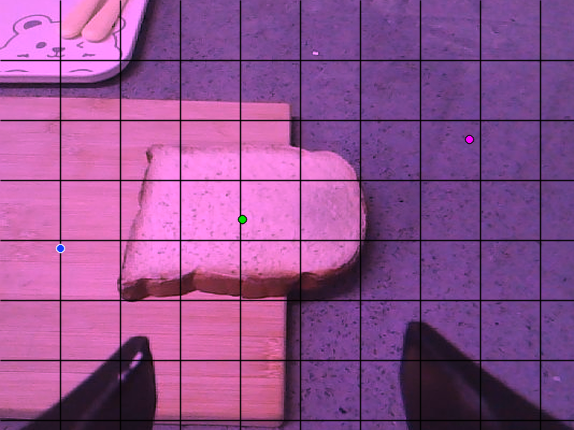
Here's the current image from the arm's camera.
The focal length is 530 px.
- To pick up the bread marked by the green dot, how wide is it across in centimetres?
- approx. 13.7 cm
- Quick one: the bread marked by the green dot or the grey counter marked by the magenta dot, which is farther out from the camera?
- the grey counter
